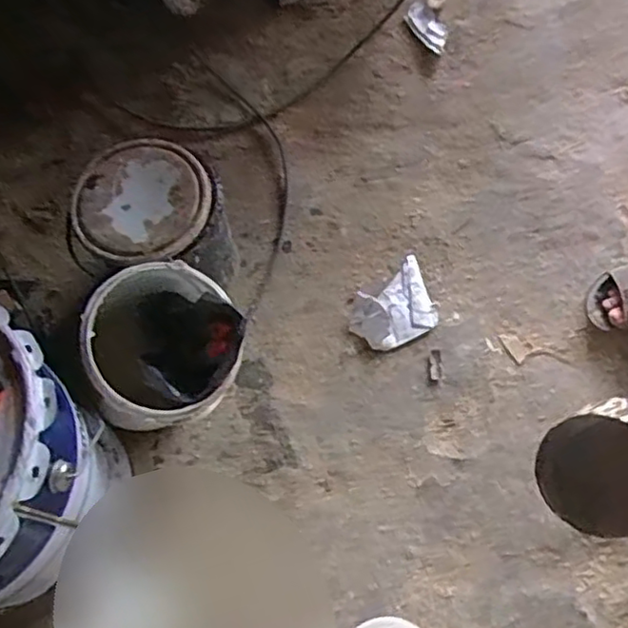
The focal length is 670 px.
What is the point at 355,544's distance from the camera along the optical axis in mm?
884

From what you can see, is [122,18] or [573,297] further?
[122,18]

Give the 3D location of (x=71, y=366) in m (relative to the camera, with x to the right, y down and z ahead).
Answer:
(-0.392, 0.086, 1.079)

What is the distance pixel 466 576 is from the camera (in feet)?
2.842

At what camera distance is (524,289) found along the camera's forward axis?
1012mm

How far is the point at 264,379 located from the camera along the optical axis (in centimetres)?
97.9

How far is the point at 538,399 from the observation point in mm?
946

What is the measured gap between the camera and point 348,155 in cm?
112.4

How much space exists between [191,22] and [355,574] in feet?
3.123

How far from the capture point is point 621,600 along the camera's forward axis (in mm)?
856

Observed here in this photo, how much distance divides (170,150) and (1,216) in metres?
0.404

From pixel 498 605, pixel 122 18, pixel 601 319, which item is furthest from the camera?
pixel 122 18

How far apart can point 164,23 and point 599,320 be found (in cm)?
86.1

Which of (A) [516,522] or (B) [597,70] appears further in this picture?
(B) [597,70]

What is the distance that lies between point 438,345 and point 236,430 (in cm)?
31.8

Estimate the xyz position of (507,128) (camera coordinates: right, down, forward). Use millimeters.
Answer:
(324, -310, 1116)

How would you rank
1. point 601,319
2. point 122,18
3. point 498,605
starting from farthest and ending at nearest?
1. point 122,18
2. point 601,319
3. point 498,605

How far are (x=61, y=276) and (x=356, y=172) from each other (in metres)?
0.513

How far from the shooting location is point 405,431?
3.076ft

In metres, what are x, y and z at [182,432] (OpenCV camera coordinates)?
(-0.186, 0.167, 0.941)

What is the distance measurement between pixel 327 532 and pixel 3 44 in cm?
92.9

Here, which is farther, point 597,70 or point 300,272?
point 597,70

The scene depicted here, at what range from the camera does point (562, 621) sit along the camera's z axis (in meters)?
0.842
